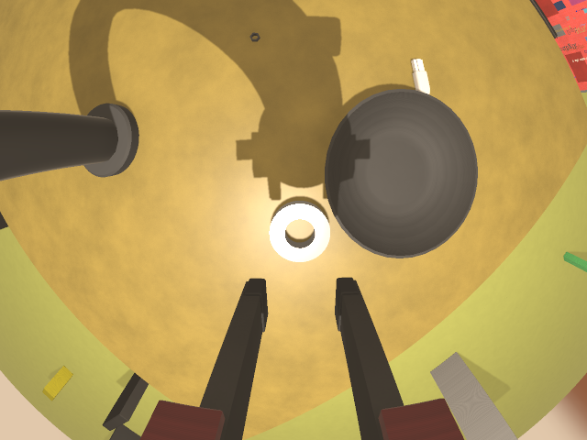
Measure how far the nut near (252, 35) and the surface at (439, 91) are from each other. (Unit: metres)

roughly 0.223 m

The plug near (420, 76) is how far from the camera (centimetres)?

Depth: 24.8 cm.

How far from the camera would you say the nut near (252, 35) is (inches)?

Its depth is about 9.7 in.

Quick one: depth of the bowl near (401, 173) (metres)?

Roughly 0.284 m from the viewpoint.

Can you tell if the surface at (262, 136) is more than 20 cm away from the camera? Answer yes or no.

yes

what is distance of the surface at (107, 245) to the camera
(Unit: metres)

About 0.308 m.

